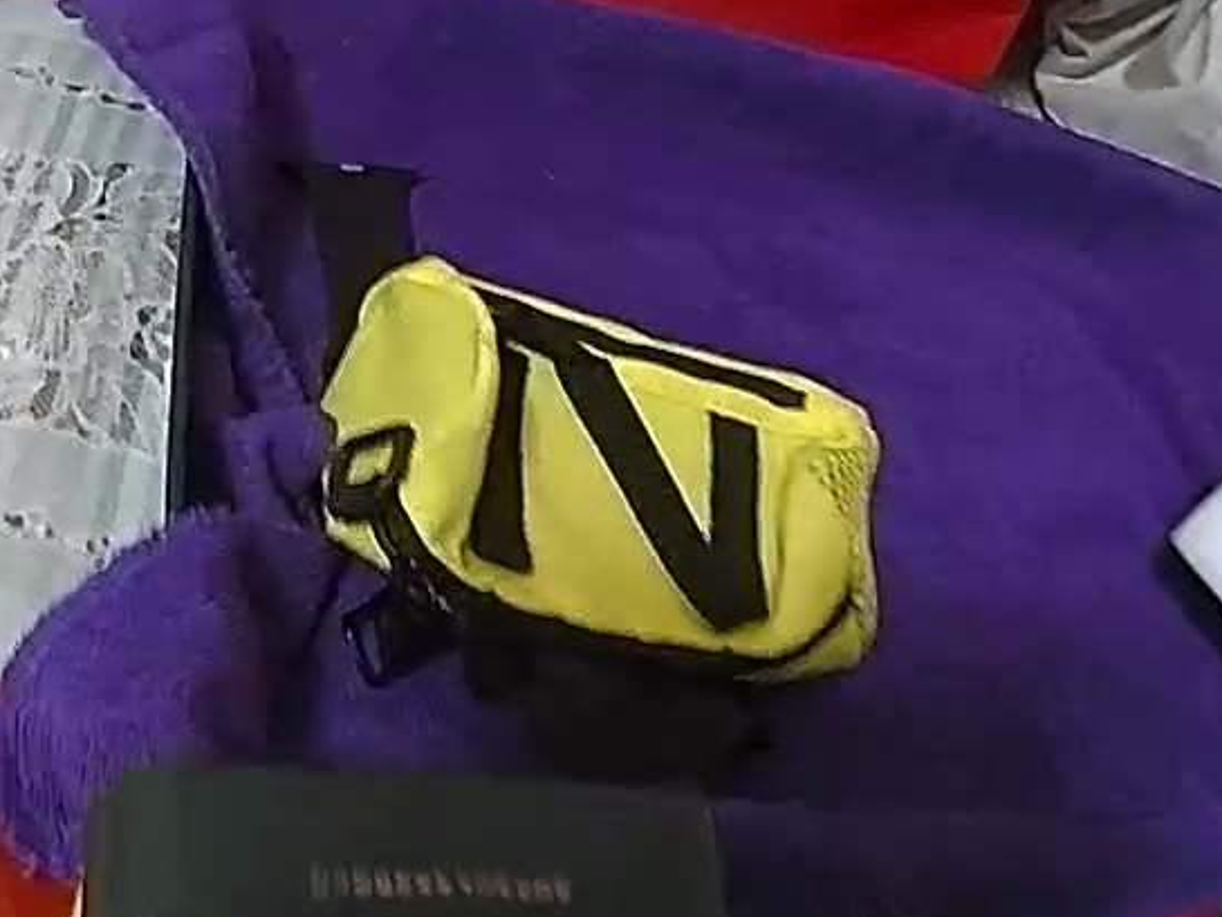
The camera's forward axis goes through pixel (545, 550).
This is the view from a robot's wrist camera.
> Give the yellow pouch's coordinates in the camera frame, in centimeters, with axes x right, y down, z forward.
(0.3, -2.4, 24.5)
